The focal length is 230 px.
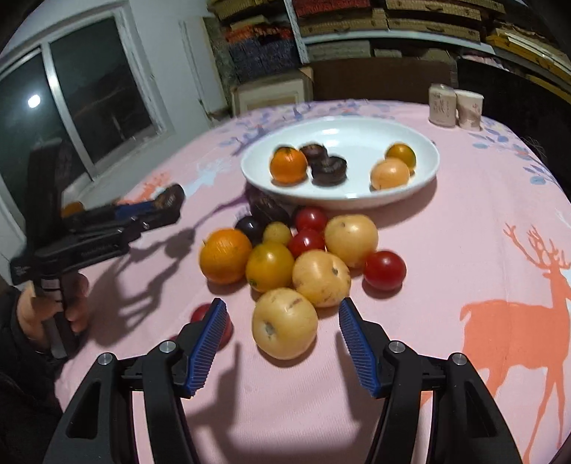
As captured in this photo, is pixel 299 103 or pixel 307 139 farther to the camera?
pixel 299 103

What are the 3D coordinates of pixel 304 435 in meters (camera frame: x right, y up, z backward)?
(0.011, -0.114, -0.090)

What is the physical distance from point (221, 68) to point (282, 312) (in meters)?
1.868

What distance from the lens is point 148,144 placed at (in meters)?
1.175

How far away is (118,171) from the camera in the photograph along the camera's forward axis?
104.8 centimetres

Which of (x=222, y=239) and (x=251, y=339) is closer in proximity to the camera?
(x=251, y=339)

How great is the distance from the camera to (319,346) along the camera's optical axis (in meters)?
0.133

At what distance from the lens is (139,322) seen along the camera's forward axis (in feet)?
0.566

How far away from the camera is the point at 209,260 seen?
0.539 feet

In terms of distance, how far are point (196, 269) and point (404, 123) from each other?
46.9 cm

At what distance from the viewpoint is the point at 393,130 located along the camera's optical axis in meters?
0.306

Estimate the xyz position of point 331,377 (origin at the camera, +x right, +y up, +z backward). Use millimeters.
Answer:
(28, -87, -115)

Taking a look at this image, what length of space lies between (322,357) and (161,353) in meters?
0.099

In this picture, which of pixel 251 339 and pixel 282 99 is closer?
pixel 251 339

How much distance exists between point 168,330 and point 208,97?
1688mm

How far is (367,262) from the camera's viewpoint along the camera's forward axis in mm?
148

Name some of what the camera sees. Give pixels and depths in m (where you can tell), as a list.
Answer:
- red cherry tomato (228, 329)
- yellow fruit (284, 323): 0.112 m

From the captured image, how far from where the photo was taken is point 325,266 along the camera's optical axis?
0.142 meters
